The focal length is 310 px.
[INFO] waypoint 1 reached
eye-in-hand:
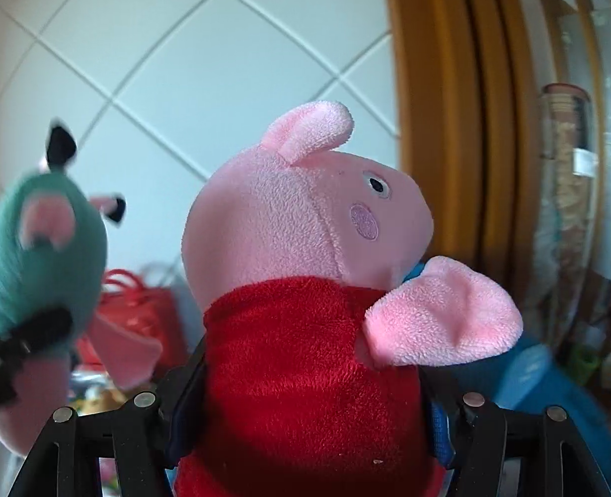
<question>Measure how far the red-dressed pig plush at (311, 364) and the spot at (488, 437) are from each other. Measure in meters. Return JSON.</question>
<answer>{"estimate_m": 0.053}</answer>
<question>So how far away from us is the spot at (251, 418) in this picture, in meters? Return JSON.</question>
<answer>{"estimate_m": 0.077}</answer>
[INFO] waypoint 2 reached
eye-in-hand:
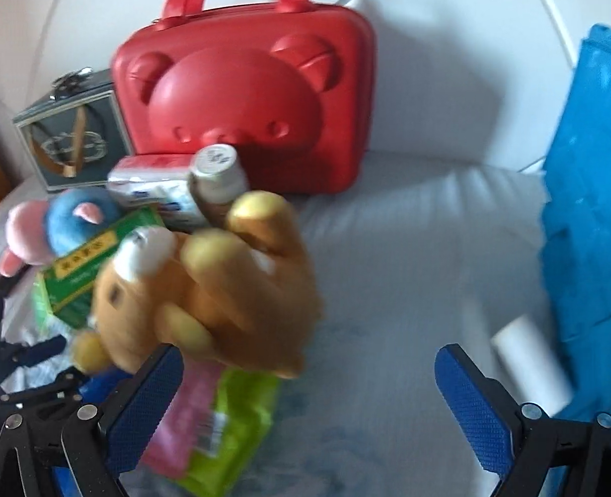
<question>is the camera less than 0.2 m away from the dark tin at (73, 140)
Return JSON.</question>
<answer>{"estimate": false}</answer>
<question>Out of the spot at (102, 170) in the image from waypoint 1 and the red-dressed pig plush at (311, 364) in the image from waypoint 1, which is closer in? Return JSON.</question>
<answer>{"estimate": "red-dressed pig plush at (311, 364) in the image from waypoint 1"}</answer>
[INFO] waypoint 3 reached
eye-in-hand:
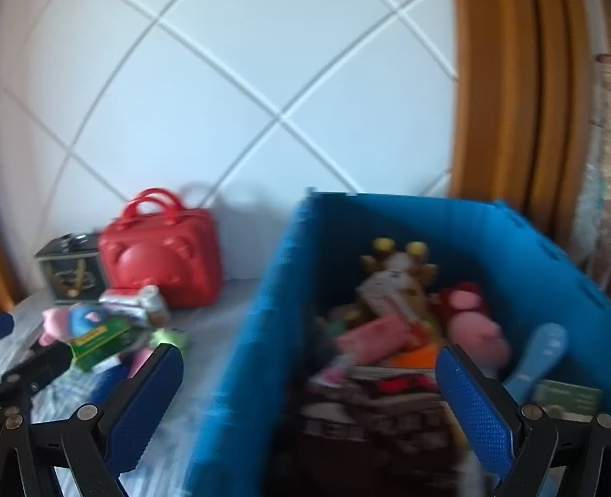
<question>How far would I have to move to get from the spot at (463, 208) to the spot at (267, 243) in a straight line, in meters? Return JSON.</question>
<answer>{"estimate_m": 0.419}</answer>
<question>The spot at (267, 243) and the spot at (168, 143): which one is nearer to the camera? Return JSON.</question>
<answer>{"estimate": "spot at (168, 143)"}</answer>
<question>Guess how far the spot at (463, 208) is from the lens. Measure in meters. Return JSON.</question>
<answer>{"estimate_m": 0.471}</answer>
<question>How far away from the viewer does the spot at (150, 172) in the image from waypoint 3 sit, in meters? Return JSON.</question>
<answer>{"estimate_m": 0.581}</answer>
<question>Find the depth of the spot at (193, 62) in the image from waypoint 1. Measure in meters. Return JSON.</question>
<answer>{"estimate_m": 0.588}</answer>
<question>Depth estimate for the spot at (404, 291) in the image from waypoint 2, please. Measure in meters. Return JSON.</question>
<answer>{"estimate_m": 0.303}</answer>
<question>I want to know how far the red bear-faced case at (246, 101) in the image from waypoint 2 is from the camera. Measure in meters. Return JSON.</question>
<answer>{"estimate_m": 0.281}</answer>
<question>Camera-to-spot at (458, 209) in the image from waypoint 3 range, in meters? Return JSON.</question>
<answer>{"estimate_m": 0.475}</answer>
